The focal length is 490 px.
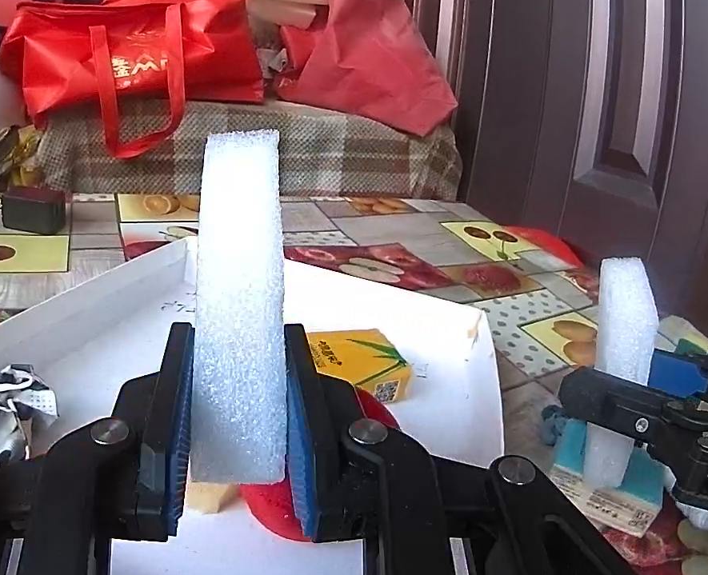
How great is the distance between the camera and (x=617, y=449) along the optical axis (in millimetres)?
173

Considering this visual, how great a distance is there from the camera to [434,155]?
842 mm

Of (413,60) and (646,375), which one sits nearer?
(646,375)

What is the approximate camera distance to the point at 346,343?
29.9 cm

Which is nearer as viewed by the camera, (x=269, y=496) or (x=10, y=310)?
(x=269, y=496)

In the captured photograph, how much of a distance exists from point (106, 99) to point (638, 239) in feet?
2.97

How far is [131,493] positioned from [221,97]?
73.7 cm

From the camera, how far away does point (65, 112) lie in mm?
589

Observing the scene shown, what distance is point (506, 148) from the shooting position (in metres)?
0.94

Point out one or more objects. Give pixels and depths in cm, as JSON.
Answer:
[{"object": "white tray", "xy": [477, 340], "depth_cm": 35.0}]

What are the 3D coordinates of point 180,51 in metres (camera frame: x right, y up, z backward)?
(-0.233, 0.329, -0.600)

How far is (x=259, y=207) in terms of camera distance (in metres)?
0.11

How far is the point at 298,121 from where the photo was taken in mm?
756

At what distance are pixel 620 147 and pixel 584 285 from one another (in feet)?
1.33

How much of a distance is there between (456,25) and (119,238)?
794mm

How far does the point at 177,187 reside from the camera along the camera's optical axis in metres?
0.71

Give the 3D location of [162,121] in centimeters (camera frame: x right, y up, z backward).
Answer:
(-27.3, 23.9, -64.4)

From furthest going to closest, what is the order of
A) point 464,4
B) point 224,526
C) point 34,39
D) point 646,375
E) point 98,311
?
point 464,4, point 34,39, point 98,311, point 224,526, point 646,375
